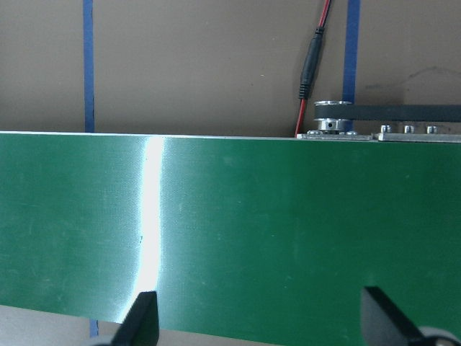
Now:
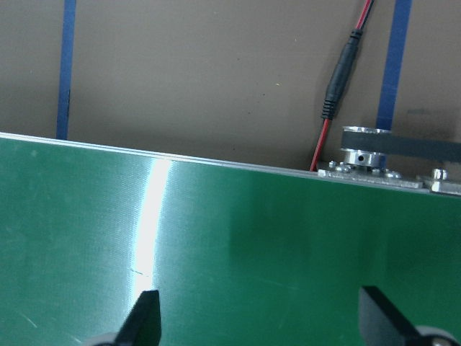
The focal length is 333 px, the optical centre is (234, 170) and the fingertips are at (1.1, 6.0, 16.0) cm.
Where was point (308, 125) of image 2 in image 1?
[289, 105]
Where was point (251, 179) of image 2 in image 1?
[236, 146]
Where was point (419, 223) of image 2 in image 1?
[372, 165]
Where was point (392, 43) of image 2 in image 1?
[349, 35]
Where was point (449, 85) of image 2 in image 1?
[395, 64]
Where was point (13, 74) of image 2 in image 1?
[44, 86]
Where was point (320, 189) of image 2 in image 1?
[298, 149]
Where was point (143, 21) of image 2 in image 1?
[149, 34]
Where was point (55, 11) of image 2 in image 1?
[75, 31]
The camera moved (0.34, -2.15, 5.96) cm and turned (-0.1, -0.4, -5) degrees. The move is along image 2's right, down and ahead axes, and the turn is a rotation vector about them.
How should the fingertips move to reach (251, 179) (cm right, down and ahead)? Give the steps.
Same point in image 1: (236, 146)
Lens distortion: small
Without the rotation = (236, 146) rotated by (0.1, 0.4, 5) degrees = (240, 146)
Parallax in y = 146 - 179 = -33 px
Pixels from centre = 146 - 170 = -24 px
Depth = (focal length × move down - pixels from centre × move ahead) / parallax = (333 × (-2.15) - (-24) × 5.96) / (-33) = (-715.95 - (-143.04)) / (-33) = -572.91 / (-33) = 17.4 cm
Right of the camera = (x - centre x) × depth / focal length = (251 - 234) × 17.4 / 333 = 0.9 cm
Down from the camera = (y - centre y) × depth / focal length = (179 - 170) × 17.4 / 333 = 0.5 cm
From the fingertips = (right, down, depth) - fingertips = (0.9, 0.5, 17.4) - (1.1, 6.0, 16.0) = (-0.2, -5.5, 1.4) cm
Between the fingers? no
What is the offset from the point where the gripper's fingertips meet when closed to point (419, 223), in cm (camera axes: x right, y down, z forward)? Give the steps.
Same point in image 1: (372, 165)
Lens distortion: small
Without the rotation = (372, 165) rotated by (0.1, 0.4, 5) degrees = (375, 177)
Parallax in y = 177 - 223 = -46 px
Pixels from centre = 177 - 170 = 7 px
Depth = (focal length × move down - pixels from centre × move ahead) / parallax = (333 × (-2.15) - 7 × 5.96) / (-46) = (-715.95 - 41.72) / (-46) = -757.67 / (-46) = 16.5 cm
Right of the camera = (x - centre x) × depth / focal length = (419 - 234) × 16.5 / 333 = 9.2 cm
Down from the camera = (y - centre y) × depth / focal length = (223 - 170) × 16.5 / 333 = 2.6 cm
From the fingertips = (right, down, depth) - fingertips = (9.2, 2.6, 16.5) - (1.1, 6.0, 16.0) = (8.1, -3.4, 0.5) cm
Between the fingers? no
